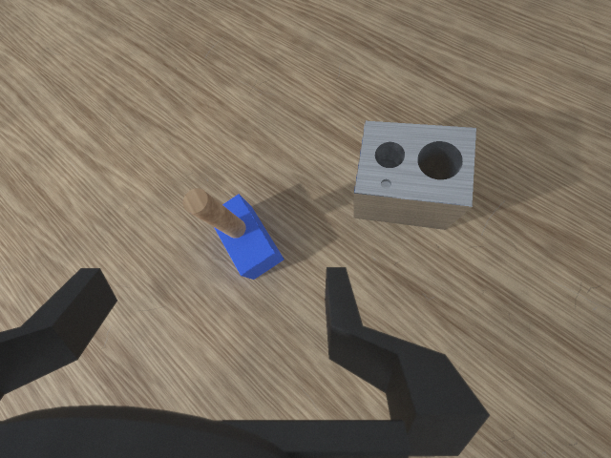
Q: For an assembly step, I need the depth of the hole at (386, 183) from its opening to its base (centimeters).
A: 0.3 centimetres.
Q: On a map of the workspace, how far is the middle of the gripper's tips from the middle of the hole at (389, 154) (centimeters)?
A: 12.3 centimetres.
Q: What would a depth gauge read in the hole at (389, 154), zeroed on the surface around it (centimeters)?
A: 2.6 centimetres.
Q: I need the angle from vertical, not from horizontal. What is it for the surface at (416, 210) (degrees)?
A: 0 deg.
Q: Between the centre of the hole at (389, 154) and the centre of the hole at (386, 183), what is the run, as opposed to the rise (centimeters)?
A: 2.2 centimetres.
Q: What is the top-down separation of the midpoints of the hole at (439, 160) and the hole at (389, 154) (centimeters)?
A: 3.3 centimetres.
